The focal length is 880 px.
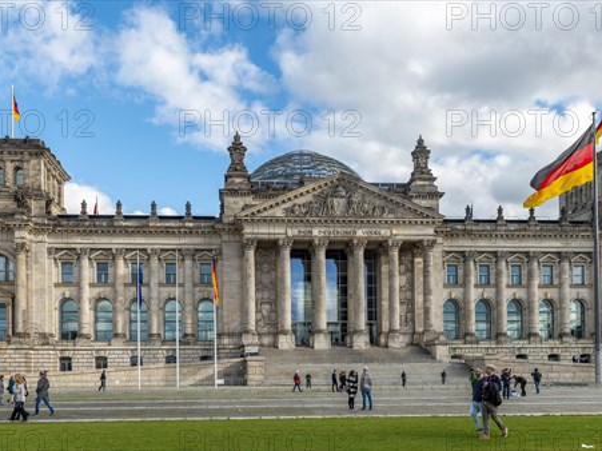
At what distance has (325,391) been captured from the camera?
183 ft

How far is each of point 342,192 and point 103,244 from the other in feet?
72.7

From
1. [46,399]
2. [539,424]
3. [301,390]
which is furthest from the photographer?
[301,390]

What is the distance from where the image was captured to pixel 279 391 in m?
55.0

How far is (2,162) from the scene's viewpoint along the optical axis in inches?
3158

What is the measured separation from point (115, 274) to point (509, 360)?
3545 centimetres

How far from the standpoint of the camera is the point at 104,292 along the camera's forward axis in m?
80.0

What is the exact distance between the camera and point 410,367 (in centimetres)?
6917

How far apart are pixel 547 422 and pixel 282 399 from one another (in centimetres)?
1802

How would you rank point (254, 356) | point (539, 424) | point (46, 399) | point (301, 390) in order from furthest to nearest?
point (254, 356)
point (301, 390)
point (46, 399)
point (539, 424)

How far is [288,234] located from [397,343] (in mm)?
13608

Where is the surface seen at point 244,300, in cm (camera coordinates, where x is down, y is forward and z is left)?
(673, 7849, 500)

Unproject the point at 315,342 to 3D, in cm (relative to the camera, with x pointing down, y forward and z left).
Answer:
(1019, 7662, -128)

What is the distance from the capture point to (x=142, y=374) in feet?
218

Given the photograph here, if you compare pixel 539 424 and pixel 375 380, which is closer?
pixel 539 424

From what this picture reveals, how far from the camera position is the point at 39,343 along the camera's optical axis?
77.1 metres

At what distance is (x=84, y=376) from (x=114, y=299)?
16.4 m

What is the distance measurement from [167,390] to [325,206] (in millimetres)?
26339

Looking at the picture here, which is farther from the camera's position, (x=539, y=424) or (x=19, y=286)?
(x=19, y=286)

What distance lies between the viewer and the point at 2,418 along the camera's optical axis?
3600cm

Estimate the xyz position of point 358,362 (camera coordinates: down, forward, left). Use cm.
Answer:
(1123, 7208, -471)

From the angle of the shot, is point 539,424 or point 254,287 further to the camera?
point 254,287

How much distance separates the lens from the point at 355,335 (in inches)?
3037
